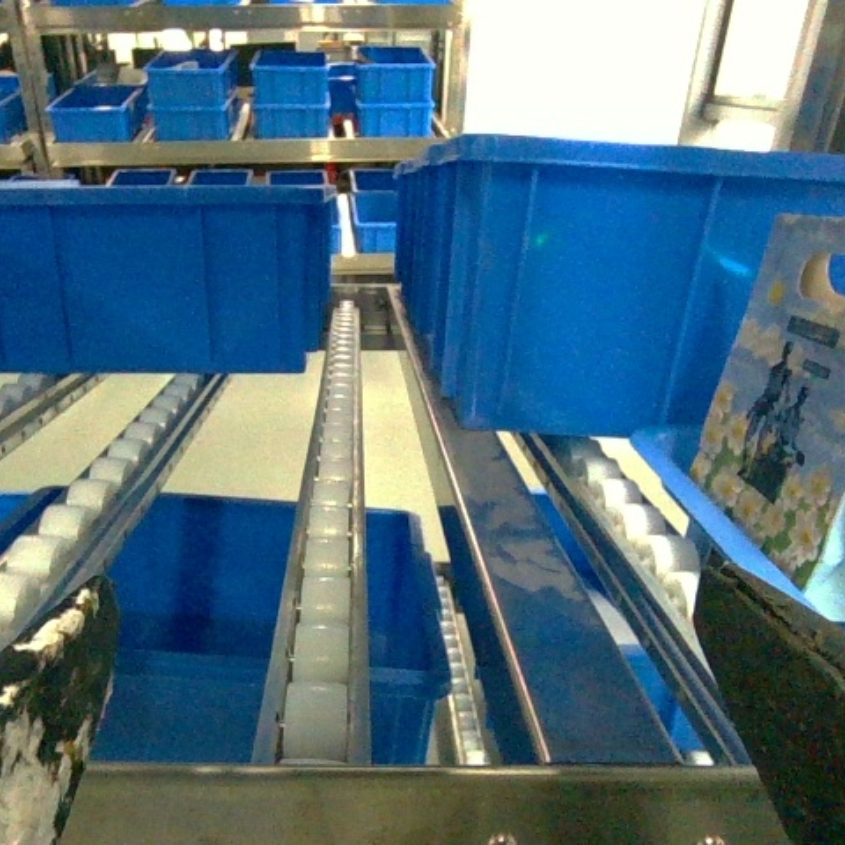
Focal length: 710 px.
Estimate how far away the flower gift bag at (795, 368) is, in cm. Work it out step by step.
Physical size ~ 16.0 cm
Edge pixels: (795, 217), (795, 581)
Apparent size = 581 - 217 = 364 px
Depth = focal length * physical size / apparent size = 710 * 16.0 / 364 = 31.2 cm
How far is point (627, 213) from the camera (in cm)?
39.2
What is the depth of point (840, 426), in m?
0.27
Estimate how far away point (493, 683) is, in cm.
26.8
